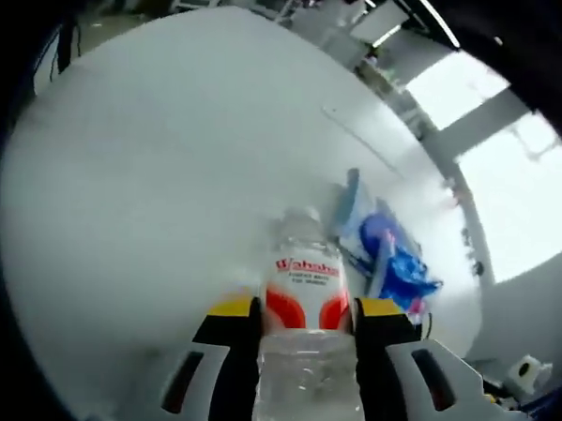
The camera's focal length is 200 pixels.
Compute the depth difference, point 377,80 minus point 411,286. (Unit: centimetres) 224.2
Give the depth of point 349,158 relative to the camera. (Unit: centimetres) 31.3
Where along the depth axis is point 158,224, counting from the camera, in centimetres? 12.9
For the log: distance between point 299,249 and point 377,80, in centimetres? 350.9
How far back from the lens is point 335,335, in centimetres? 7.6
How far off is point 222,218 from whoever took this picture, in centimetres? 16.0
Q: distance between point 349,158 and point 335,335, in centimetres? 29.2
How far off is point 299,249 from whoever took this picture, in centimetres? 11.2
